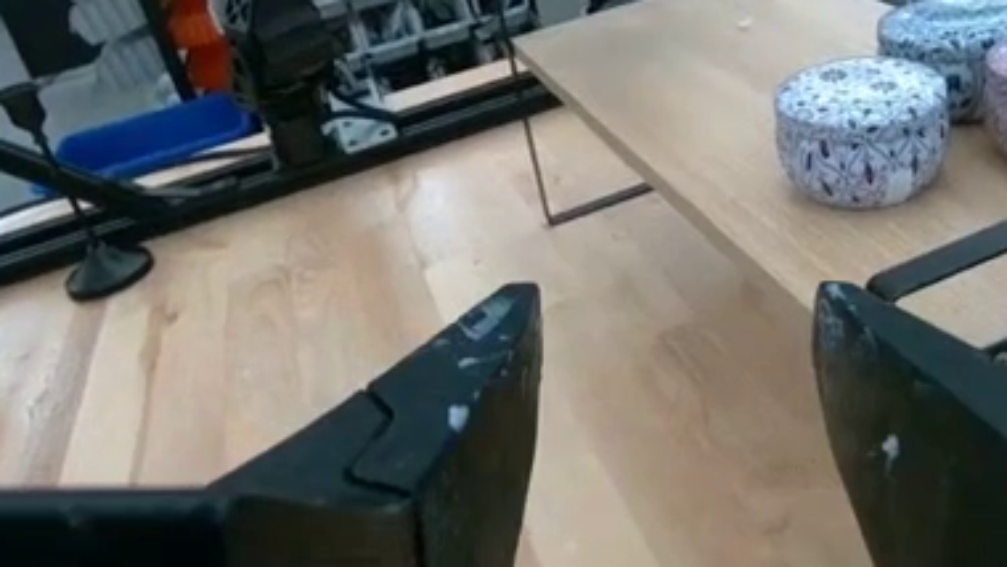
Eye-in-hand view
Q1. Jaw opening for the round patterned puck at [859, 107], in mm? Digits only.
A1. 58

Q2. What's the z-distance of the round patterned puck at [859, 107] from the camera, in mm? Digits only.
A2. 298

